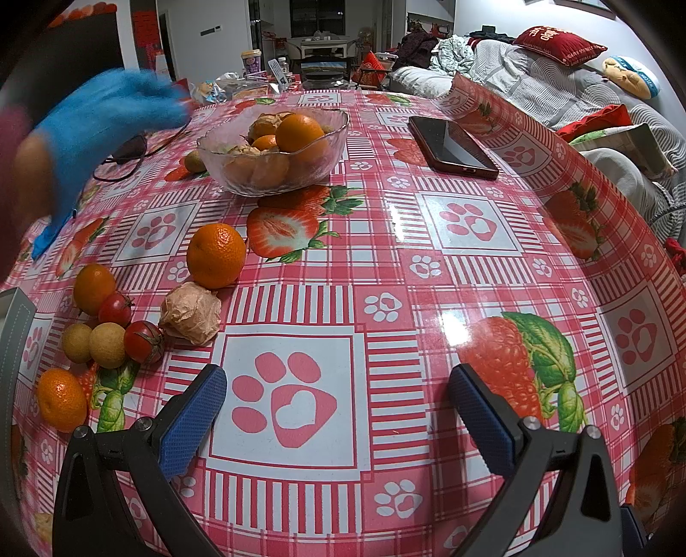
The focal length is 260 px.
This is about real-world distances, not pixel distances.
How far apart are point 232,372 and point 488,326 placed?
0.13m

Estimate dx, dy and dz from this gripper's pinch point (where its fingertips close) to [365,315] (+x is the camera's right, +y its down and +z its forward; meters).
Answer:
(0.015, -0.023, 0.002)

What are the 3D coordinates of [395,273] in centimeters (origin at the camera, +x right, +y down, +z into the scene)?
(3.4, -1.1, 14.8)

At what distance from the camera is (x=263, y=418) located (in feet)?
0.33

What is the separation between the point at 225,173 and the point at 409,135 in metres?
0.23

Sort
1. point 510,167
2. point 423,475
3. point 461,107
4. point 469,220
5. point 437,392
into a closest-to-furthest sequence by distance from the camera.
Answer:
1. point 423,475
2. point 437,392
3. point 469,220
4. point 510,167
5. point 461,107

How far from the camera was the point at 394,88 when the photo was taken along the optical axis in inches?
68.01

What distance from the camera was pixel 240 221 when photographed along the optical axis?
0.584ft

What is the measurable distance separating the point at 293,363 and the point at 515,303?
0.433 feet

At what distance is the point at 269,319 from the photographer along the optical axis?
131mm

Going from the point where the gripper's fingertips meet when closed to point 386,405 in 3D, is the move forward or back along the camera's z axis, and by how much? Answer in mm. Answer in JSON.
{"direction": "back", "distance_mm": 25}

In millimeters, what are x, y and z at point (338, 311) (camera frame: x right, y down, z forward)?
(1, 10, 133)

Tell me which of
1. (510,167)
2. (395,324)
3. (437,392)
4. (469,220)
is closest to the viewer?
(437,392)

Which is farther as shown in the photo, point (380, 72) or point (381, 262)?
point (380, 72)

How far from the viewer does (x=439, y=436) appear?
96mm

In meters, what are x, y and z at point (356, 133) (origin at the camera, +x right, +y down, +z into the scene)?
(0.024, -0.192, 0.275)

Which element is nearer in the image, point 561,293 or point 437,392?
point 437,392

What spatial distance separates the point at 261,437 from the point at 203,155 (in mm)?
191

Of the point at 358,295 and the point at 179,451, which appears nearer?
the point at 179,451

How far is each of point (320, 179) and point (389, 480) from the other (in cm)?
20.1

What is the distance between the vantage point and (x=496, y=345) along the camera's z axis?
12.0 centimetres

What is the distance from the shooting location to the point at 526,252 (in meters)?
0.16

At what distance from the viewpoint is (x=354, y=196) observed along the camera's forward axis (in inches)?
7.52

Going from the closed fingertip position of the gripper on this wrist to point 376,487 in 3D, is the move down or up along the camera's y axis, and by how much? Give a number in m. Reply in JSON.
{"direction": "down", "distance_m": 0.044}

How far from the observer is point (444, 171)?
22.1 cm

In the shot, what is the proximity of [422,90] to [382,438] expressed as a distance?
1.94 m

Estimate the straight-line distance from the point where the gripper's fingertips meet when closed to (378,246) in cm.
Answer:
7.5
